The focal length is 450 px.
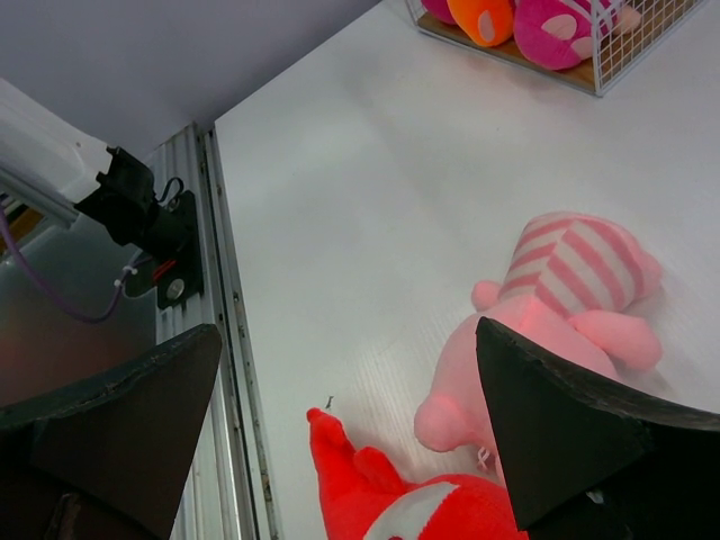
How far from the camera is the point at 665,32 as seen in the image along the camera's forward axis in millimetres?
416

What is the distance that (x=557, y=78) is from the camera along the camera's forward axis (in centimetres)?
45.5

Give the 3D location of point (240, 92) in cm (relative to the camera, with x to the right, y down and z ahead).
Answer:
(-21.4, -31.6, 77.5)

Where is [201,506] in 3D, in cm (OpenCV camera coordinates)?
(-14.7, 21.5, 40.5)

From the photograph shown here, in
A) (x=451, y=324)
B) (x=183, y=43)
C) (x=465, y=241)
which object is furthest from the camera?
(x=183, y=43)

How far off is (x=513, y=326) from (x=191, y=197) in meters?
0.536

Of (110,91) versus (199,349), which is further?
(110,91)

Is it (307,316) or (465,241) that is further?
(307,316)

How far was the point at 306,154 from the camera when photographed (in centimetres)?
59.4

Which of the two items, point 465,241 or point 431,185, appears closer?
point 465,241

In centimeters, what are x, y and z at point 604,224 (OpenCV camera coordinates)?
(15.9, -3.2, 28.9)

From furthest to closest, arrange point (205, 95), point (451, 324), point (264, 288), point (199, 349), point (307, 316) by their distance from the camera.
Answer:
point (205, 95) → point (264, 288) → point (307, 316) → point (451, 324) → point (199, 349)

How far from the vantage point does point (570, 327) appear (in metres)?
0.274

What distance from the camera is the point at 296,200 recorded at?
0.558m

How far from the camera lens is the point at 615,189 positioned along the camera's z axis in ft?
1.214

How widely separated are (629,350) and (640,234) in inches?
4.81

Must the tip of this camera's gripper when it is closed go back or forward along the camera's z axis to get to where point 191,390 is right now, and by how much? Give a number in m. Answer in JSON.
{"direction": "back", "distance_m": 0.025}

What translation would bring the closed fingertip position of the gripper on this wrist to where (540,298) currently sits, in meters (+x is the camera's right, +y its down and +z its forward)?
(0.120, -0.003, 0.137)

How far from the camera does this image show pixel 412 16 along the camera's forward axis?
609 millimetres

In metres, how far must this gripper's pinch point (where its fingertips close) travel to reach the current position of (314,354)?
0.291

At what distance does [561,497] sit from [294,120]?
2.094 feet

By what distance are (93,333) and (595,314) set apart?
631 mm

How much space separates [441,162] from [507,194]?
0.089 metres

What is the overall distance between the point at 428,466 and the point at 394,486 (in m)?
0.062

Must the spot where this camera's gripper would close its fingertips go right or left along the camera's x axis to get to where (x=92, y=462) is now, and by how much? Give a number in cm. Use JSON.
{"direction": "left", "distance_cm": 4.3}

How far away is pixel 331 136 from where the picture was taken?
23.14 inches

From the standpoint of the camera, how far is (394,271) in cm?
43.5
